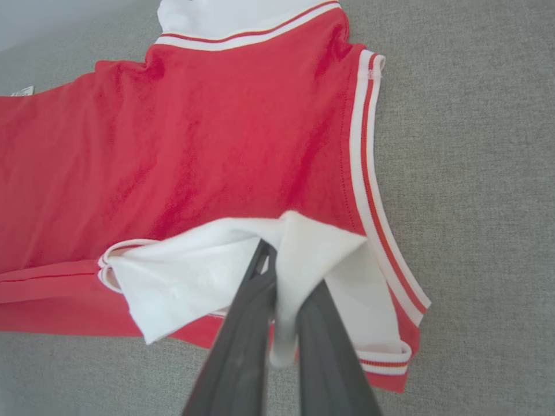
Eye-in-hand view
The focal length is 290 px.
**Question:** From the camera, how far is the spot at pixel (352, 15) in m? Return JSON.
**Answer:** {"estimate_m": 0.200}

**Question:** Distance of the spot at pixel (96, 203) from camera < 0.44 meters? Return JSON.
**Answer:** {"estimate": true}

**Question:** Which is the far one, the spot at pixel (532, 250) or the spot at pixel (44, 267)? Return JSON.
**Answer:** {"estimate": "spot at pixel (44, 267)"}

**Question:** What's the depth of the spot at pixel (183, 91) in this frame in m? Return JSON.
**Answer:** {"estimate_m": 0.223}

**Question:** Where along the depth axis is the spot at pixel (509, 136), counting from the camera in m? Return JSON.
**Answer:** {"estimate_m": 0.149}

